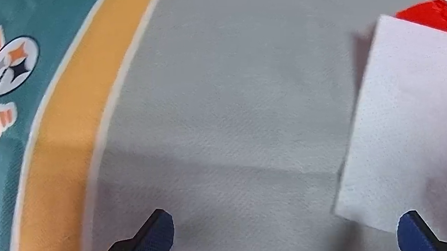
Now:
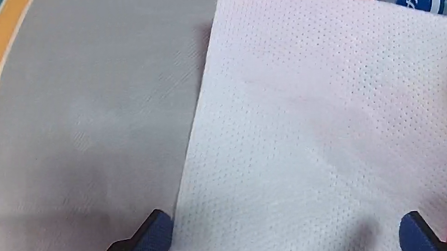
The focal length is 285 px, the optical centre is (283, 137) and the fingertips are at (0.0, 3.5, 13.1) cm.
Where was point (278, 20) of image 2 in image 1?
[427, 48]
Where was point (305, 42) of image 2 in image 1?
out of view
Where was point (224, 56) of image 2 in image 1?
[384, 65]
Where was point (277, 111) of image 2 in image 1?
[423, 117]
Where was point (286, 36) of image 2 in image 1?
[433, 62]
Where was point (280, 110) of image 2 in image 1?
[425, 117]
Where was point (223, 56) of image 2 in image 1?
[384, 65]
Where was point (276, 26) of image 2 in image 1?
[426, 52]
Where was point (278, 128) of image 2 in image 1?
[419, 128]
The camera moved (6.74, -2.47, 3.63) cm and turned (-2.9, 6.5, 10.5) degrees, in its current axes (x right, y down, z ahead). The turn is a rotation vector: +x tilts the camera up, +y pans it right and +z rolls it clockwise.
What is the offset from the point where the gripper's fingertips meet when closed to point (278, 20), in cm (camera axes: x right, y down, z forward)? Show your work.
Match in image 1: (427, 48)
Lens distortion: too large to triangulate
Depth ≈ 13.7 cm
Right of the camera ≈ -0.3 cm
Down from the camera ≈ -6.0 cm
Offset = (right, down, depth) - fingertips = (-0.3, -6.0, 13.7) - (0.0, 3.5, 13.1) = (-0.3, -9.5, 0.6) cm
Between the fingers? no
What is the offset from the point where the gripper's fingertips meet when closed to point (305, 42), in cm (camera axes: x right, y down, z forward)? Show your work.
Match in image 1: out of view, so can't triangulate
Depth ≈ 13.6 cm
Right of the camera ≈ 1.1 cm
Down from the camera ≈ -4.8 cm
Offset = (right, down, depth) - fingertips = (1.1, -4.8, 13.6) - (0.0, 3.5, 13.1) = (1.1, -8.3, 0.5) cm
Between the fingers? no
